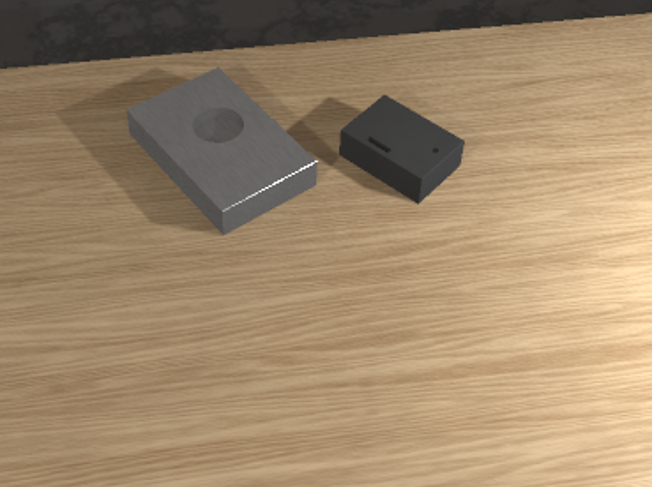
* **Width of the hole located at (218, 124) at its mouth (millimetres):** 53
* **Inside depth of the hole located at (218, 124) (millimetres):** 16
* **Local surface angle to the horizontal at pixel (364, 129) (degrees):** 1
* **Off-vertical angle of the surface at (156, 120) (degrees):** 90
